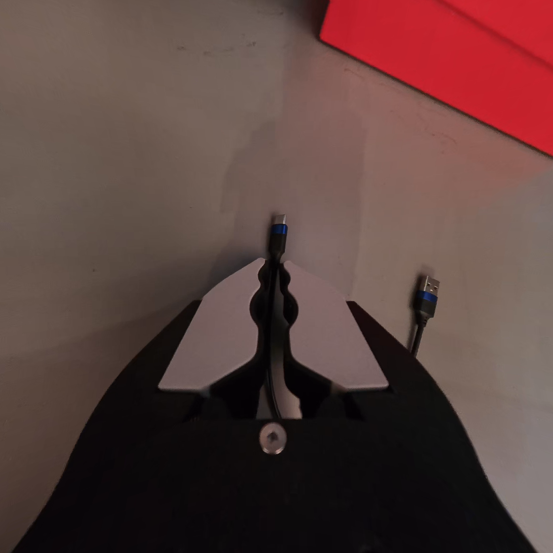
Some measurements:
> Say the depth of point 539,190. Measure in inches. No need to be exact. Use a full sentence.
Seen from the camera, point 539,190 lies at a depth of 9 in.
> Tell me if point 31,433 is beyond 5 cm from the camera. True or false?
True
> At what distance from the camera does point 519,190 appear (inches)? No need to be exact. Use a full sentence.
Seen from the camera, point 519,190 lies at a depth of 8 in.
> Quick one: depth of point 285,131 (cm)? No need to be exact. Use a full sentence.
From where the picture was taken, point 285,131 is about 16 cm away.
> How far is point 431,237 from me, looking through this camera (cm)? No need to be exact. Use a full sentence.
The distance from the camera to point 431,237 is 18 cm.
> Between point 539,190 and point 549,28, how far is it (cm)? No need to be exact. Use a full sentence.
Point 549,28 and point 539,190 are 13 cm apart.
